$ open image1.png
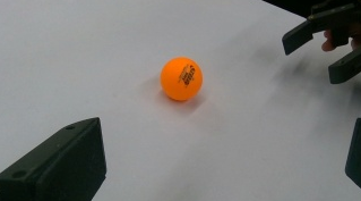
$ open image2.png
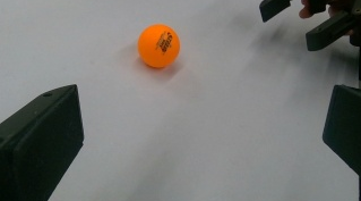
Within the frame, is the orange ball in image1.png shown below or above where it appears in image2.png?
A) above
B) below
B) below
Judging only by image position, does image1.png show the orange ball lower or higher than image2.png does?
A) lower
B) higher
A) lower
